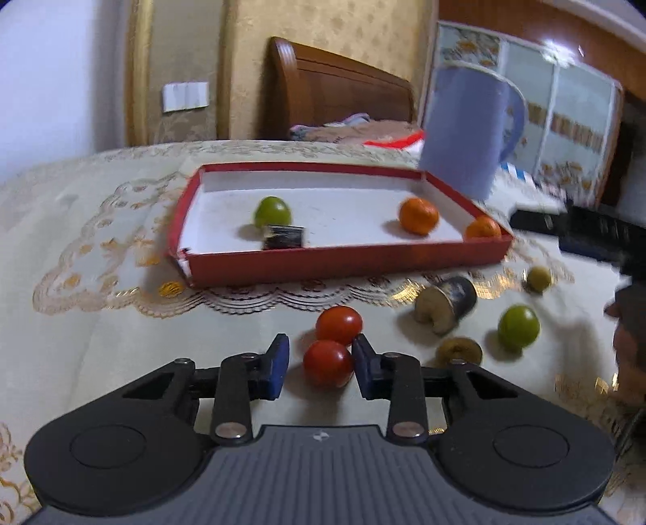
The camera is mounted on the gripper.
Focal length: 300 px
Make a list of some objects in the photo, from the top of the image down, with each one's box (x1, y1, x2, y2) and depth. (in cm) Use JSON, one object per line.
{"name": "brown wooden headboard", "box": [260, 37, 415, 140], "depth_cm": 117.4}
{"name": "blue plastic pitcher", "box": [419, 62, 527, 200], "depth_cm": 40.6}
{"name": "white light switch", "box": [162, 82, 209, 113], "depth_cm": 77.3}
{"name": "red white tray", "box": [168, 162, 512, 288], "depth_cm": 33.5}
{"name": "green round fruit", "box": [254, 196, 292, 228], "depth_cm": 26.3}
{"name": "small orange fruit", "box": [399, 197, 440, 236], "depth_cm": 30.0}
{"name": "small orange fruit", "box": [464, 215, 502, 239], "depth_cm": 27.4}
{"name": "green round fruit", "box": [526, 266, 553, 293], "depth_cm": 25.2}
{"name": "black beige cylinder", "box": [414, 276, 477, 335], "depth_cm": 18.8}
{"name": "green round fruit", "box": [497, 304, 540, 351], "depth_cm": 17.6}
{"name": "red cherry tomato", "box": [316, 306, 363, 346], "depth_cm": 16.6}
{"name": "red cherry tomato", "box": [303, 340, 354, 388], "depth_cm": 13.6}

